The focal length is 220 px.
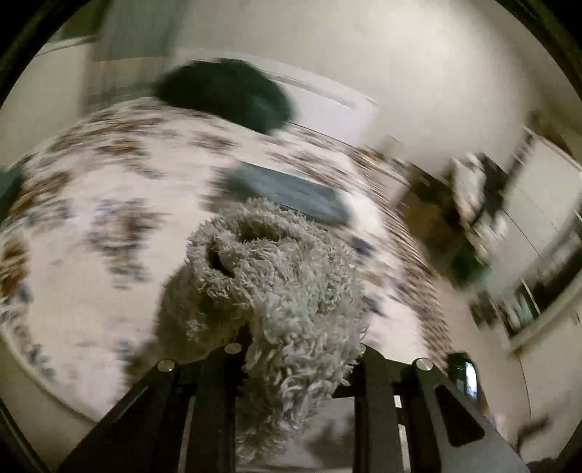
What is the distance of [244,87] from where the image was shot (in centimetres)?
108.0

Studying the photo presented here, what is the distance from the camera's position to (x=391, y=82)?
4.438ft

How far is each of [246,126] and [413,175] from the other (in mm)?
1426

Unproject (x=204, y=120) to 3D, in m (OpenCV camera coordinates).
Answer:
(-0.463, -0.670, 0.991)

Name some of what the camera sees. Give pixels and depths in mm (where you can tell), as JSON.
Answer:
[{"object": "dark cushion", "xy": [226, 91], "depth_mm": 1013}, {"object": "white cover", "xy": [109, 204], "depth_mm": 415}, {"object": "pants", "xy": [276, 277]}, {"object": "folded grey-blue garment", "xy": [287, 193], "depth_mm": 566}]

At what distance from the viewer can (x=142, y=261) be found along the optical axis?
36.2 cm

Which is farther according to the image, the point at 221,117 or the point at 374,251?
the point at 221,117

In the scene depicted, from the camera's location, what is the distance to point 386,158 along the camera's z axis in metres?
1.797

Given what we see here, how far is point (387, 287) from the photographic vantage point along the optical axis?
542mm

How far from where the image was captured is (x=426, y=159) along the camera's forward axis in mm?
1793

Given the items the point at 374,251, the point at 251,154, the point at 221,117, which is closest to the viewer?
the point at 374,251

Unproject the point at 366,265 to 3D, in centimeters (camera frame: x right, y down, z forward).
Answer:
(20.6, 5.2, 58.1)

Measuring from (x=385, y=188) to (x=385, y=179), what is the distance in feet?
0.266

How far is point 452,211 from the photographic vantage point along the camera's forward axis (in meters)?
1.554

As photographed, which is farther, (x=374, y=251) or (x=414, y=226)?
(x=414, y=226)

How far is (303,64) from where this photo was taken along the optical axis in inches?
52.03

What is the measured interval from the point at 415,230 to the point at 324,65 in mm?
1677

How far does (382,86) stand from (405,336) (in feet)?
6.151
